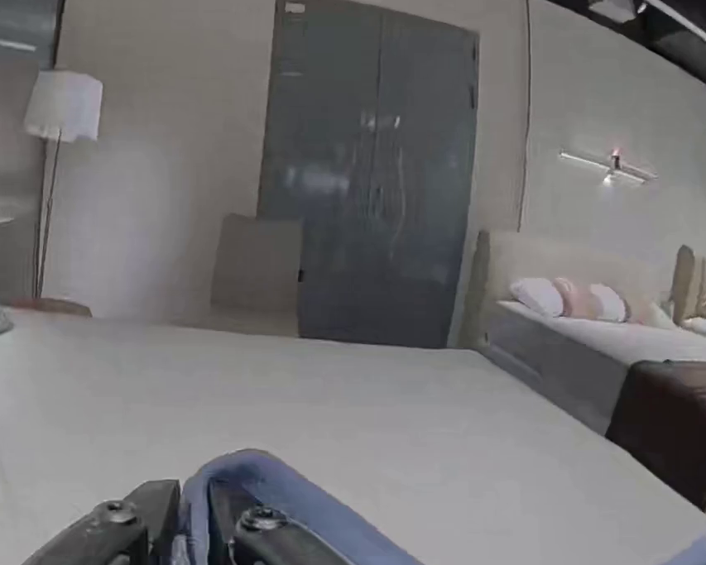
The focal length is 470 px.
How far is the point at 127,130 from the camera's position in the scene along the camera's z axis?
2542mm

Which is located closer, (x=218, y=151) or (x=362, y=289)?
(x=218, y=151)

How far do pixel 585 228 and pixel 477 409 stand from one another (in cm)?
304.3

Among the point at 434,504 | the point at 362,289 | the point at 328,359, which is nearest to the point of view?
the point at 434,504

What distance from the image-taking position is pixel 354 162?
3.019 metres

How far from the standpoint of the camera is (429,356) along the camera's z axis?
1464 millimetres

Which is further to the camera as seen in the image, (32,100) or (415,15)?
(415,15)

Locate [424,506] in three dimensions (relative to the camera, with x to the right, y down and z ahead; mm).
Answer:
(119, 319, 643)

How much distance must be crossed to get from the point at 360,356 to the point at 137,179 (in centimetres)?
200.2

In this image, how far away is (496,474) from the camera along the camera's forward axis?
77.4 centimetres

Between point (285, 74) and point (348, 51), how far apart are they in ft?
1.503

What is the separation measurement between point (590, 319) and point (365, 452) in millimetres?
2648

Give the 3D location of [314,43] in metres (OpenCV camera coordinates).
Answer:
(-0.166, -1.540, 2.822)

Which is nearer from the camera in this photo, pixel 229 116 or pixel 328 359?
pixel 328 359

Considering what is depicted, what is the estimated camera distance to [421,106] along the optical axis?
308.0 centimetres

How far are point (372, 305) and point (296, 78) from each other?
1567 millimetres

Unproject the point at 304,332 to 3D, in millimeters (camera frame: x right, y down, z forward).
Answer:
(-314, 330, 3127)

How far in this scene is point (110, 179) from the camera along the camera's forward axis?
2543mm

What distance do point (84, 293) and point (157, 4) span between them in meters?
1.941

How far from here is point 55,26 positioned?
2.240 m

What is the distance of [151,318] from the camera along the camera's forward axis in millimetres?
2738

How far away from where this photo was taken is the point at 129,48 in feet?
8.113

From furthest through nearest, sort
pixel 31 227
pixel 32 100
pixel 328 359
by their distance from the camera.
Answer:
pixel 31 227, pixel 32 100, pixel 328 359
